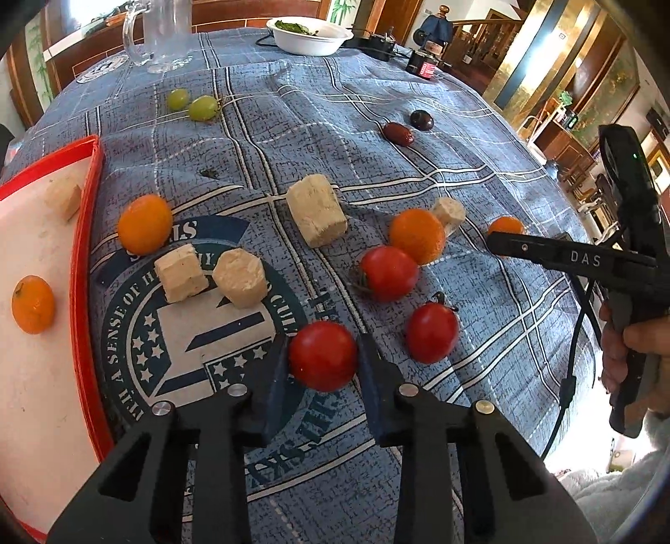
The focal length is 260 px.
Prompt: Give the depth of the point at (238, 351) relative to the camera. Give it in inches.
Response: 4.8 inches

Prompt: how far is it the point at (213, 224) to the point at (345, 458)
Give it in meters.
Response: 0.154 meters

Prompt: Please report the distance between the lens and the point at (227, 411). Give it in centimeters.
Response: 6.8 centimeters

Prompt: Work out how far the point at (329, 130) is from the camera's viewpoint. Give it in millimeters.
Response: 193 millimeters

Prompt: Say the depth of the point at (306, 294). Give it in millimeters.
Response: 142 millimeters

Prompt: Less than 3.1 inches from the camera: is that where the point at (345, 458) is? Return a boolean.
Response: false

